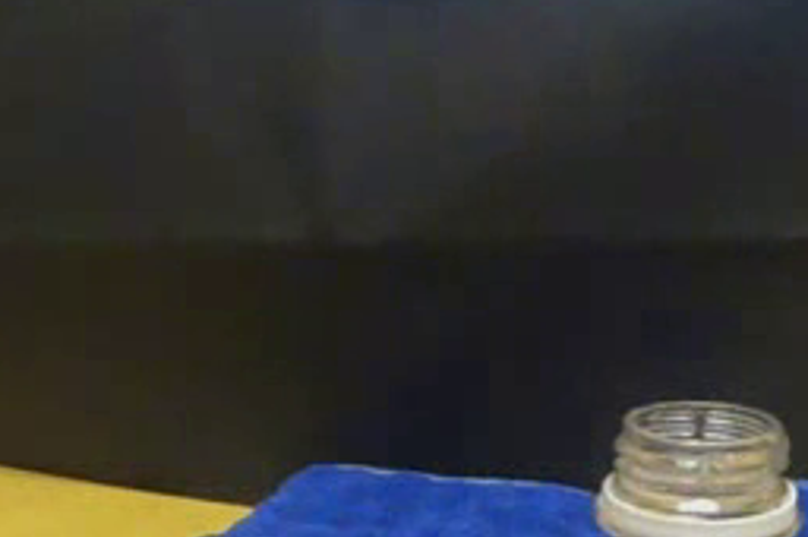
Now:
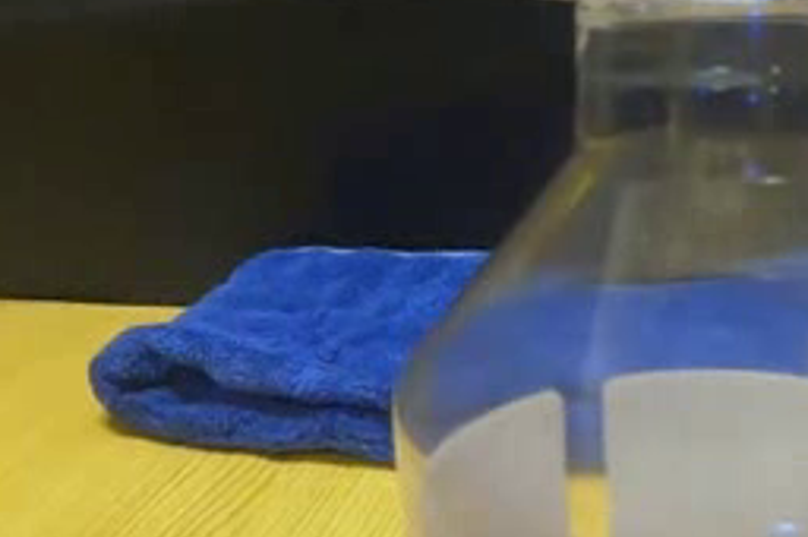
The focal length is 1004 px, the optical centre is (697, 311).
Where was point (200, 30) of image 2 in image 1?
[262, 260]
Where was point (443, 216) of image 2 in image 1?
[472, 445]
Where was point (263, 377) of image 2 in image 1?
out of view
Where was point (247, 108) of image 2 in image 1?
[302, 335]
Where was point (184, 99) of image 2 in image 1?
[244, 320]
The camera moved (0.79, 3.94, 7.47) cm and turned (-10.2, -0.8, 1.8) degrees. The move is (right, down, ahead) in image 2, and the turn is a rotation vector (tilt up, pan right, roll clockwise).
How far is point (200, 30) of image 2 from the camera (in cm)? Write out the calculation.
In image 1: (262, 260)
Lens distortion: too large to triangulate
Estimated depth ≈ 42.3 cm
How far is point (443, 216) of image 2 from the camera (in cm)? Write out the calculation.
In image 1: (472, 445)
Lens distortion: too large to triangulate
Estimated depth ≈ 46.6 cm
